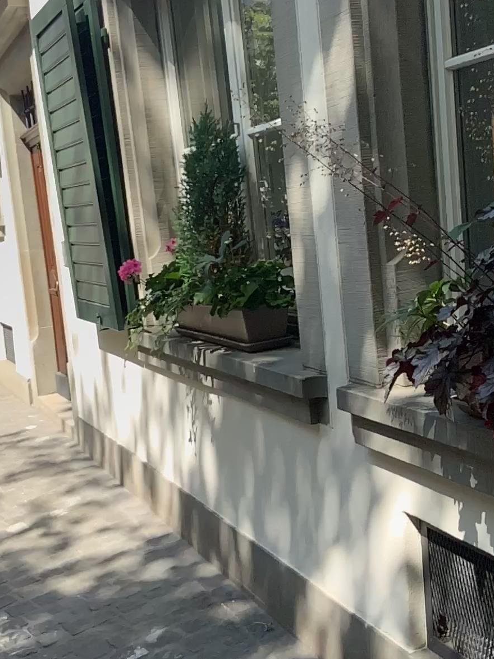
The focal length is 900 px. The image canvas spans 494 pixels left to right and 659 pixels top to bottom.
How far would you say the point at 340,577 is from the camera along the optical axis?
8.37ft

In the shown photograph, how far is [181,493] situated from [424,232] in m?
2.19

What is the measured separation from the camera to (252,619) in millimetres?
3026

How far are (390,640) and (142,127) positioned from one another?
2516mm

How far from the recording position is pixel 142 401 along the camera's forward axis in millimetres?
4193

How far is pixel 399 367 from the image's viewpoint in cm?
167

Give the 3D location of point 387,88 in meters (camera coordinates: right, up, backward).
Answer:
(0.33, 0.57, -2.12)

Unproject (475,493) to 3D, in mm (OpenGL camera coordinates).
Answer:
(479, -343, -1874)

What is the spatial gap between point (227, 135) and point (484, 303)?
1760 millimetres

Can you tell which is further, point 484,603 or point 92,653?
point 92,653

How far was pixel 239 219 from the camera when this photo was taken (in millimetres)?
3229

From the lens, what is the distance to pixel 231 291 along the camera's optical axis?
3051 mm

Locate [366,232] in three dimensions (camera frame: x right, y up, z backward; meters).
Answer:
(0.30, 0.24, -2.21)

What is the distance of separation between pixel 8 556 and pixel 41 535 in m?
0.22

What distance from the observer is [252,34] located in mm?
3071

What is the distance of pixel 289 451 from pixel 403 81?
47.1 inches

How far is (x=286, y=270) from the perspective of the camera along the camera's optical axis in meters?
3.00

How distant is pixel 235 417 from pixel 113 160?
4.77ft

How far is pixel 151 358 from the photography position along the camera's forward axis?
370 cm
